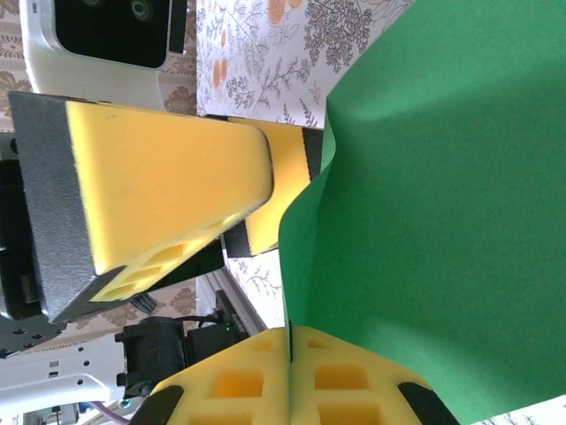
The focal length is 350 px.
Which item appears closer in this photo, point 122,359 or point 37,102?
point 37,102

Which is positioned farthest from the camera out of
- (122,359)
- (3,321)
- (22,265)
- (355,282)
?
(122,359)

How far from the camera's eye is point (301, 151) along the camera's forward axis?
12.0 cm

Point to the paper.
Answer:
(442, 220)

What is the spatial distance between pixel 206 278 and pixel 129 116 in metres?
0.62

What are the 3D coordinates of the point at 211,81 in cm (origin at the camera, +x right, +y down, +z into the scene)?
(-11.2, -19.8, 52.3)

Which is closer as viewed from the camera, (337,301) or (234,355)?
(234,355)

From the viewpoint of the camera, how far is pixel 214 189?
0.07 meters

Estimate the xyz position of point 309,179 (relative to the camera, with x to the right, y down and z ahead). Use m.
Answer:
(0.009, -0.012, 0.122)

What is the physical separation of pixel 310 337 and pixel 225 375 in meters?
0.02

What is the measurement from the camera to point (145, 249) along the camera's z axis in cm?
6.6

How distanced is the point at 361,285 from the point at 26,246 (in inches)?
4.55

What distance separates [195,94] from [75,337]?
0.53 metres

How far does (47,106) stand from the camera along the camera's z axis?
70 mm

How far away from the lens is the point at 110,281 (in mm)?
74

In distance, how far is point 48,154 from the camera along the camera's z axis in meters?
0.07

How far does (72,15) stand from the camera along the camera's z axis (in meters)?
0.12

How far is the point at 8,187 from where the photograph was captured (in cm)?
10.2
